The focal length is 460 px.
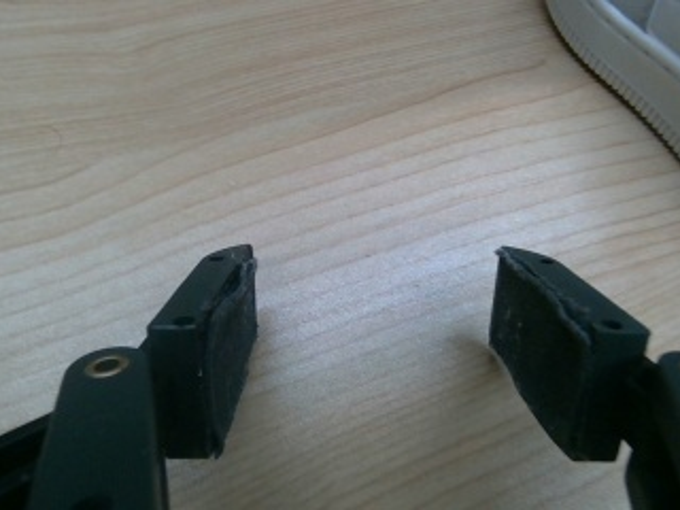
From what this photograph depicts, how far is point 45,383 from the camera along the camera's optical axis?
3.95 inches

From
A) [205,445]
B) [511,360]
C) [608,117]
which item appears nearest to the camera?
[205,445]

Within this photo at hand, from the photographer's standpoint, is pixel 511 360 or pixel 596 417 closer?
pixel 596 417

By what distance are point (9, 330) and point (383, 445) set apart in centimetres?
9.0

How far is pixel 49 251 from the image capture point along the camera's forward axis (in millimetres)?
117

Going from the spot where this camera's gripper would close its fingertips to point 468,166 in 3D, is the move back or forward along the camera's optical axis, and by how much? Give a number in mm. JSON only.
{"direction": "forward", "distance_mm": 26}

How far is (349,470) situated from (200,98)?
119 millimetres

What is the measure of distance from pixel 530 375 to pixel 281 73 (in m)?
0.12

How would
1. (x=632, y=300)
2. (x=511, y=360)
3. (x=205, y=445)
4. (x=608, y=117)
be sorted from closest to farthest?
(x=205, y=445) → (x=511, y=360) → (x=632, y=300) → (x=608, y=117)

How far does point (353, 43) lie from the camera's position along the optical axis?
0.17 m

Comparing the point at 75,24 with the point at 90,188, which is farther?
the point at 75,24

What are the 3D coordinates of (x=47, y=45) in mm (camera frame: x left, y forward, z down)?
(101, 157, -73)

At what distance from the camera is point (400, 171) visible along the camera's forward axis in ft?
0.45

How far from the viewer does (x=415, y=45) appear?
0.17 m

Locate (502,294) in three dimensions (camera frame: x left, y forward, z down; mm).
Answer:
(-33, 93, 8)

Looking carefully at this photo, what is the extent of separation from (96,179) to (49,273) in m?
0.03

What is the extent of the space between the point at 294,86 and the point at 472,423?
4.55 inches

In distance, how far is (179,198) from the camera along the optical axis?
0.13m

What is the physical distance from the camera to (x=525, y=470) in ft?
0.32

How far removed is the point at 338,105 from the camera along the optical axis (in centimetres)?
15.0

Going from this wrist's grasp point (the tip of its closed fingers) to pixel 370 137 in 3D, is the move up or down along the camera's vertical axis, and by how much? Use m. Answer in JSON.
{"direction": "up", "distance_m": 0.044}

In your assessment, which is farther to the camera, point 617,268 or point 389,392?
point 617,268

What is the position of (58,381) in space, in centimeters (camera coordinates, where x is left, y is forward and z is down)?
(6.3, 10.1, 2.8)

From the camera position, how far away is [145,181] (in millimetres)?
130

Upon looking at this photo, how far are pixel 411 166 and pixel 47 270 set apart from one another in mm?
102

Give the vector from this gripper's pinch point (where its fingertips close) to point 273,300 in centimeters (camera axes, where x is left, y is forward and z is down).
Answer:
(2.4, 0.0, 0.4)

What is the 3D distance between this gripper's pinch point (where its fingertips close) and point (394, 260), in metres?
0.01
